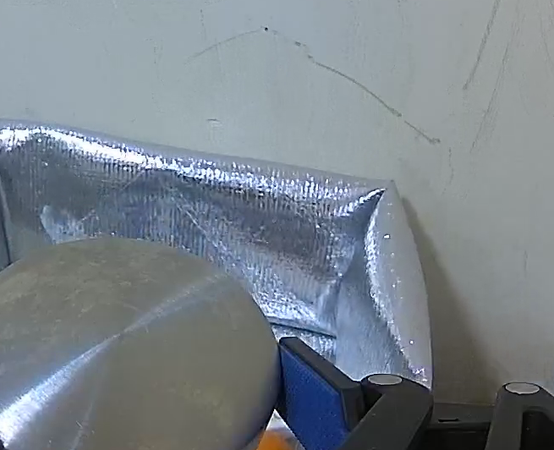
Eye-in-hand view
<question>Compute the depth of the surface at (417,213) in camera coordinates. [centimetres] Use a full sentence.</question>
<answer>The z-distance from the camera to the surface at (417,213) is 39.7 centimetres.</answer>
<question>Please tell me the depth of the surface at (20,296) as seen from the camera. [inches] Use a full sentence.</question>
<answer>The depth of the surface at (20,296) is 4.9 inches.</answer>
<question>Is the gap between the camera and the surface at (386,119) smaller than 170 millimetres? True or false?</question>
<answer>False.</answer>
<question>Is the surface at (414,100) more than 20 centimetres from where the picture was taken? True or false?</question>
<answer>True.</answer>
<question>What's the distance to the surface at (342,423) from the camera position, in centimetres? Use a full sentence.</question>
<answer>The distance from the camera to the surface at (342,423) is 10.3 centimetres.</answer>
